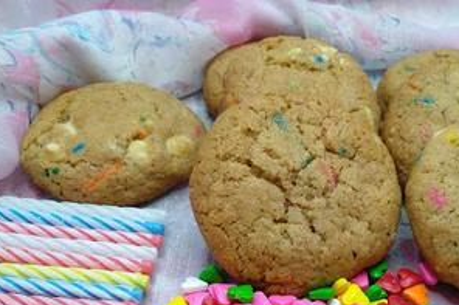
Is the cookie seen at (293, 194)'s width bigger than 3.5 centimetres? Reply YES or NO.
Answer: YES
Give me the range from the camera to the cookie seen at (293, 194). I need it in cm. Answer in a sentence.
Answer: The scene depth at the cookie seen at (293, 194) is 35.7 centimetres.
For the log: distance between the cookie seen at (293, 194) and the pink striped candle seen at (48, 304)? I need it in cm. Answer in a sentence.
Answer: The cookie seen at (293, 194) and the pink striped candle seen at (48, 304) sit about 8.4 centimetres from each other.
